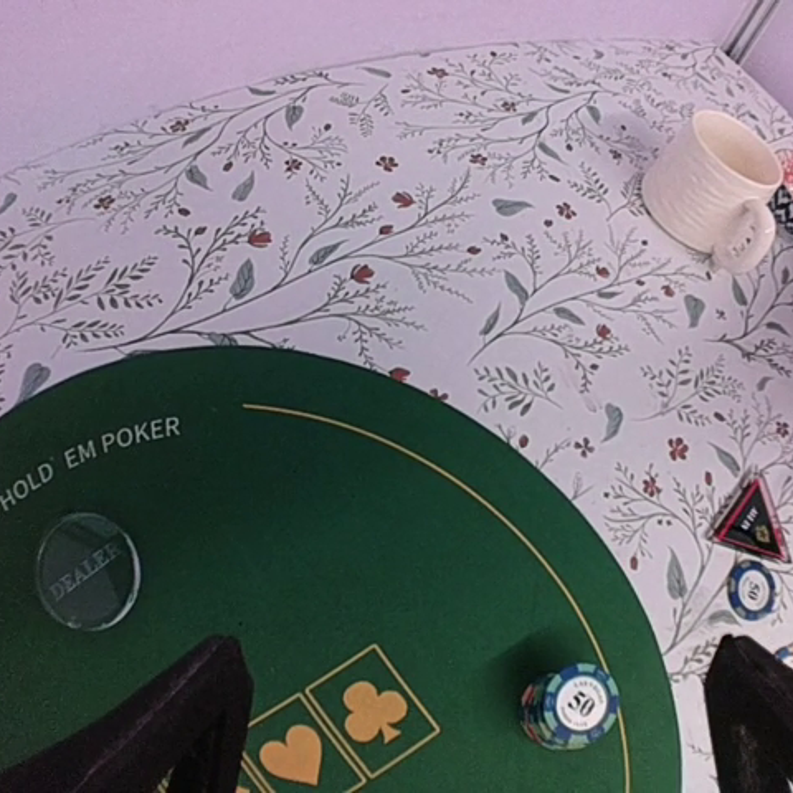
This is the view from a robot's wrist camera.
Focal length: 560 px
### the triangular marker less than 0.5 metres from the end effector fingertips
Yes.

